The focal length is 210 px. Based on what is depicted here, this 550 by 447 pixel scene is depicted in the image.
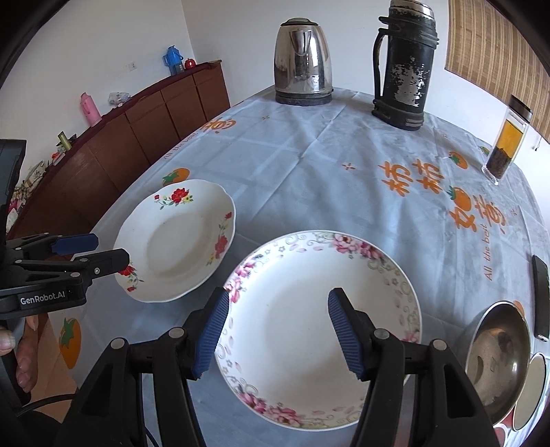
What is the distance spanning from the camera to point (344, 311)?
9.2 cm

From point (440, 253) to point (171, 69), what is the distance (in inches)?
106.26

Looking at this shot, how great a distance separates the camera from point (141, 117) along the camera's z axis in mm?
1332

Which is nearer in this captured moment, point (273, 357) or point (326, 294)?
point (273, 357)

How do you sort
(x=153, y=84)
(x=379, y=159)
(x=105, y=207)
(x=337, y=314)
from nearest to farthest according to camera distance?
(x=337, y=314), (x=379, y=159), (x=105, y=207), (x=153, y=84)

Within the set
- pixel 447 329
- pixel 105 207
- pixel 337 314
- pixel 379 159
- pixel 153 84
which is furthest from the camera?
pixel 153 84

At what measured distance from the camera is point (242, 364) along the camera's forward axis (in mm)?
152

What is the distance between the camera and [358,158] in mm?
315

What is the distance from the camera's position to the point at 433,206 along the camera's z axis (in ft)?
0.810

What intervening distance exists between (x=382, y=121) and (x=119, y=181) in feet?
6.369

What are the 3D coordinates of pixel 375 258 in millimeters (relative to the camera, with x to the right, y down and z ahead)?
(90, 20, 178)

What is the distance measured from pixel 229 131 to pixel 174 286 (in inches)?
13.64

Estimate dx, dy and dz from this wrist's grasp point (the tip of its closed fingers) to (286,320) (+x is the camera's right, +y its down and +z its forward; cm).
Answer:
(0.7, 4.1, 5.5)

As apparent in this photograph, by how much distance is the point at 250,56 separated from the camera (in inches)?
60.11

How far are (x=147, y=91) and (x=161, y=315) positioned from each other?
7.085 ft

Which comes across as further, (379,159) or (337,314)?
(379,159)

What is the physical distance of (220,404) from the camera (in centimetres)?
14.5

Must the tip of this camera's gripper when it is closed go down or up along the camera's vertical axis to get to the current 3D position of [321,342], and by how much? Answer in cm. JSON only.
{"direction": "down", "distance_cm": 5.8}

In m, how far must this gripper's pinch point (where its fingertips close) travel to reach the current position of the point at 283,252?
0.073

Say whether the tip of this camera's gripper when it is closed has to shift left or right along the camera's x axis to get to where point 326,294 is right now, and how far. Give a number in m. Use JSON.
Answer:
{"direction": "right", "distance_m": 0.046}

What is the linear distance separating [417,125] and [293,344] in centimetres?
51.1

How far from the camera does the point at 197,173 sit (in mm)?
332

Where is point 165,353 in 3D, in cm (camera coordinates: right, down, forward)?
(-4.1, 4.3, 6.1)

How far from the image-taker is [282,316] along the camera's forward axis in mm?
186

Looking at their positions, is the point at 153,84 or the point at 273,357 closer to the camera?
the point at 273,357

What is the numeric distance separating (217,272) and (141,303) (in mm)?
107

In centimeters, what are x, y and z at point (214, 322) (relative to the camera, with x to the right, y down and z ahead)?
(-3.0, 4.1, 9.2)
